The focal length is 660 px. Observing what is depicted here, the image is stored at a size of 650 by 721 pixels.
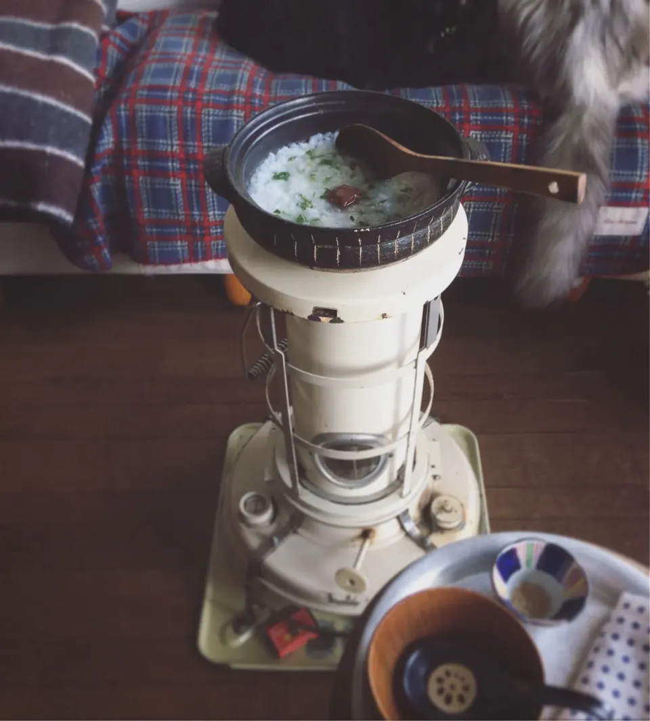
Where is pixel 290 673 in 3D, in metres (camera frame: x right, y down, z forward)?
(-0.06, 0.51, 1.08)

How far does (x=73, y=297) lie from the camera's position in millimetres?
1737

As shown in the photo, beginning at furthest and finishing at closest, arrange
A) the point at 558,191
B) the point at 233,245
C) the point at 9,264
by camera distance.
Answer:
1. the point at 9,264
2. the point at 233,245
3. the point at 558,191

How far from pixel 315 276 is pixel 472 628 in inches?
15.4

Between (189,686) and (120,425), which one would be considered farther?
(120,425)

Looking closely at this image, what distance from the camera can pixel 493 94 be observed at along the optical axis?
1.32 metres

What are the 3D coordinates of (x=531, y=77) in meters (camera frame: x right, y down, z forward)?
(0.41, -0.56, 1.30)

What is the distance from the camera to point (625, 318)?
64.3 inches

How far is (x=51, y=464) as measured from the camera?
1.38 m

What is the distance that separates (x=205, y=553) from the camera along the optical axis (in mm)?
1230

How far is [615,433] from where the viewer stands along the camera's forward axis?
1401 millimetres

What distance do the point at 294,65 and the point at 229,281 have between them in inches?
20.4

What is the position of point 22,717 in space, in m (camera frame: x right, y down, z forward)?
(-0.48, 0.57, 1.05)

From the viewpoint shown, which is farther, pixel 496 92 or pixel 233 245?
pixel 496 92

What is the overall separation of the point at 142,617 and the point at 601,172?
46.5 inches

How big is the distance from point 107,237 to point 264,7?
593mm

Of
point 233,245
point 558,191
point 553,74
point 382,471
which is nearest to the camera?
point 558,191

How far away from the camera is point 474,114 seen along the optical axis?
1.31m

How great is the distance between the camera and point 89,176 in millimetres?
1344

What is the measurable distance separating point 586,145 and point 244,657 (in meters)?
1.10

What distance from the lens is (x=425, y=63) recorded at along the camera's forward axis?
4.58 feet

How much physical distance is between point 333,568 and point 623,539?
568mm

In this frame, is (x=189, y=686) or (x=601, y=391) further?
(x=601, y=391)
